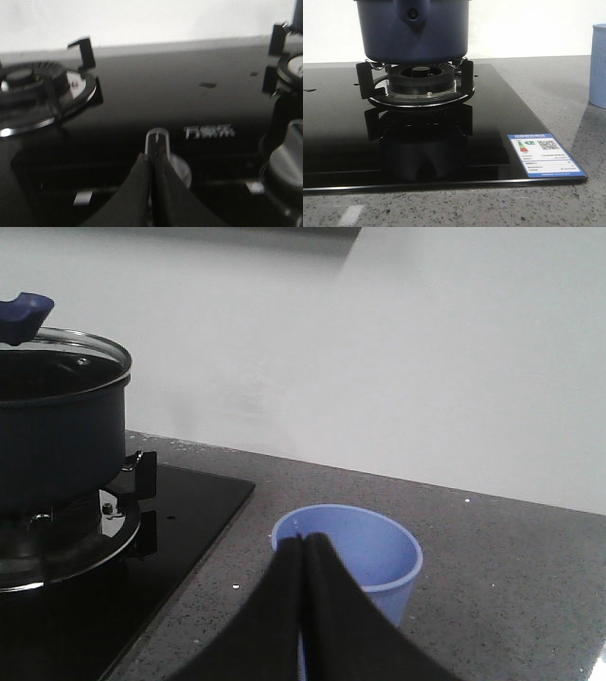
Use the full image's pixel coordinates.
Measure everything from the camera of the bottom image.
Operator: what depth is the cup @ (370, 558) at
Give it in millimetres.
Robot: 285 mm.
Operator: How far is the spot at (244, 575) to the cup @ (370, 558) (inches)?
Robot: 5.5 in or so.
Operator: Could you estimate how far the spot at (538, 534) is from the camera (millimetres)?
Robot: I'd say 494 mm.
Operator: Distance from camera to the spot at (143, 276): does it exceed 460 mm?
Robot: yes
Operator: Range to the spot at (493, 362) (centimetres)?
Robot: 53.7 cm.
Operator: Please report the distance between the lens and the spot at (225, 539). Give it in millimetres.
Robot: 432 mm.
